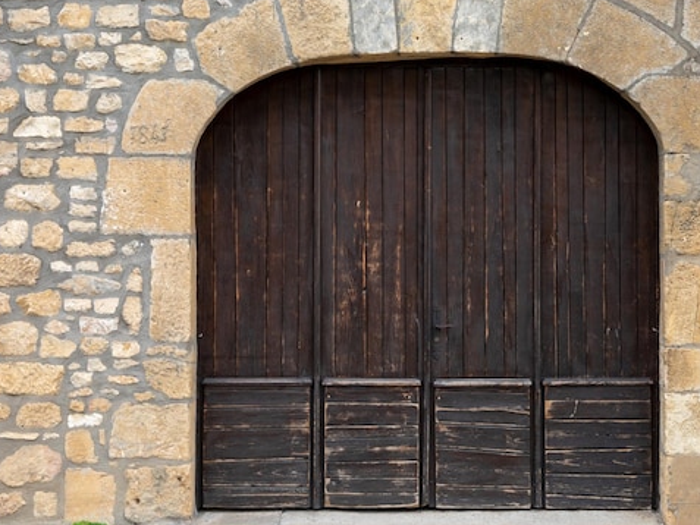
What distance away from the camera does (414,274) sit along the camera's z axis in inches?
200

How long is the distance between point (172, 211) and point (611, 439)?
242 centimetres

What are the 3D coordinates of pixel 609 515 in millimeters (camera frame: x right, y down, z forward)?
(1279, 1247, 4972)

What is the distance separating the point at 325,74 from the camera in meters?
5.07

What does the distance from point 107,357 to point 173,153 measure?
3.32 feet

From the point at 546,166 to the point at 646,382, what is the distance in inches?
46.3

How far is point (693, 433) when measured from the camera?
4.75 meters

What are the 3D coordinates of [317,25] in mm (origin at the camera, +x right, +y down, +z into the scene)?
(-153, -1123, 4810)

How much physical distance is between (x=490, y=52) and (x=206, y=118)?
1.39 meters

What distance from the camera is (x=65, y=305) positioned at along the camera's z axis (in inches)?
191

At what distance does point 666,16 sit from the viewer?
4.72m

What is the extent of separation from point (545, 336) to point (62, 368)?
92.0 inches

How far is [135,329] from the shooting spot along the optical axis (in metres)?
4.85

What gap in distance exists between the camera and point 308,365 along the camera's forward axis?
510 centimetres

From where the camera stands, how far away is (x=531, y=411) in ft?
16.5

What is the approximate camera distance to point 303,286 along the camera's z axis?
509 cm

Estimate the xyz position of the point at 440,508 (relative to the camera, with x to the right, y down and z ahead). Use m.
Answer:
(0.46, 1.23, 5.08)

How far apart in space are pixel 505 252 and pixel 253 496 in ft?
5.74
